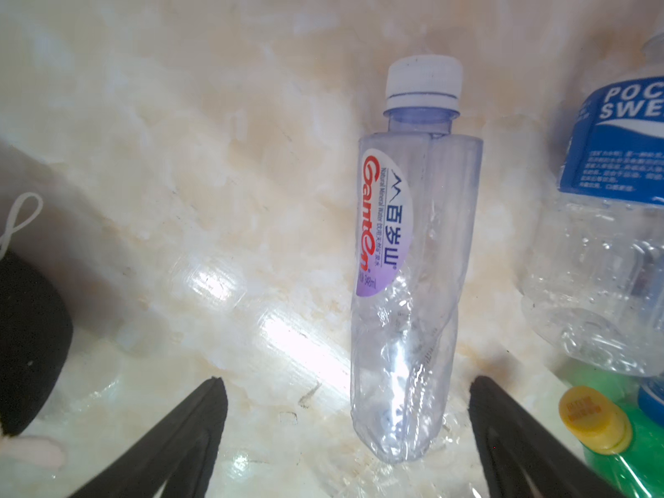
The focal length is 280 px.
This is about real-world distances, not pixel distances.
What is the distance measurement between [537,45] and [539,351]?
17.9 centimetres

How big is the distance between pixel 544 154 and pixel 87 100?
25.0cm

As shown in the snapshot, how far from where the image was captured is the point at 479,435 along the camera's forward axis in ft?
0.300

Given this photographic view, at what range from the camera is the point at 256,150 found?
0.502ft

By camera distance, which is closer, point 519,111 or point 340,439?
point 519,111

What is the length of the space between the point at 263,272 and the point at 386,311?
0.082 metres

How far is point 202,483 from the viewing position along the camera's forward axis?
89 millimetres

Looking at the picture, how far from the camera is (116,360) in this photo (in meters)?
0.190

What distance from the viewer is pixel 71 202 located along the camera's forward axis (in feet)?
0.528

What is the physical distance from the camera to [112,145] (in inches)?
6.00

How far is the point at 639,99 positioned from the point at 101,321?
0.298 m

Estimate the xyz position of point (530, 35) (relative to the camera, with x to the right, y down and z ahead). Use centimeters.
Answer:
(10.4, -10.5, 13.7)

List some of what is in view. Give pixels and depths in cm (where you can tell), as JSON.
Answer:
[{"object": "clear bottle", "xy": [412, 267]}, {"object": "white cap", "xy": [423, 84], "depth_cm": 11.3}]

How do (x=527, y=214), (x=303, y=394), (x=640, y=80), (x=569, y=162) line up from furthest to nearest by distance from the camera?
(x=303, y=394) → (x=527, y=214) → (x=569, y=162) → (x=640, y=80)

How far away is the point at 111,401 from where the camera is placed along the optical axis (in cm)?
19.9

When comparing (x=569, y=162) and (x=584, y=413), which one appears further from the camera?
(x=584, y=413)

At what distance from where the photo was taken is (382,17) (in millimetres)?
135

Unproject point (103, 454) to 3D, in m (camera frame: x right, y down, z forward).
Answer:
(-0.162, 0.136, 0.212)
